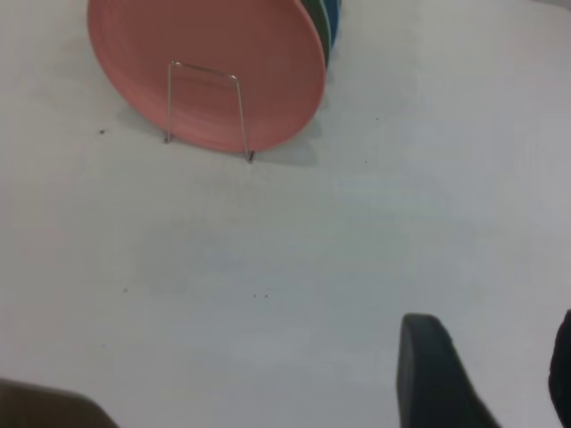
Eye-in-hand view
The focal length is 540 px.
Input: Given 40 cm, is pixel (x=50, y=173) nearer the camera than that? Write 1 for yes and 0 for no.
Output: 0
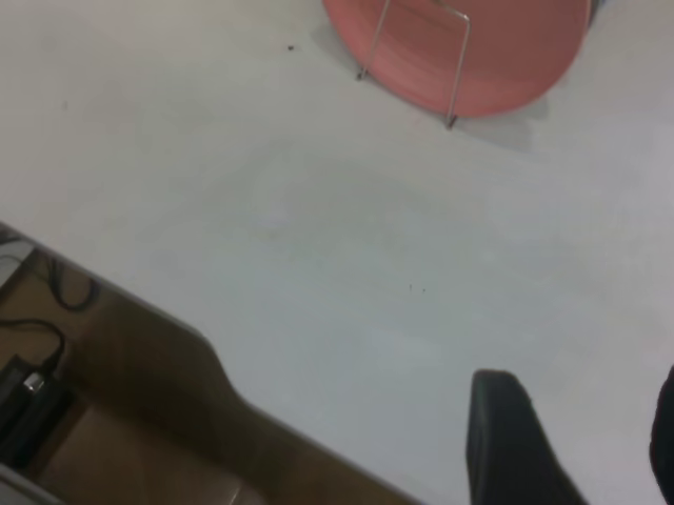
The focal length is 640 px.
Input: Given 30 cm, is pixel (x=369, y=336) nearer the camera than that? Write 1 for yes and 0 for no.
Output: 0
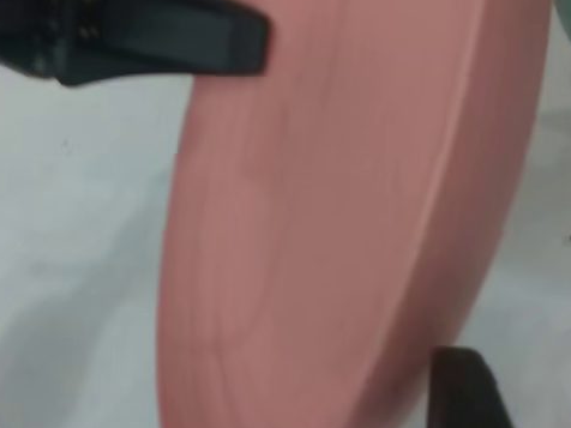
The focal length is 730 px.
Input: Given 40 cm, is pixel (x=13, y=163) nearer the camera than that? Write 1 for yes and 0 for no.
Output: 0
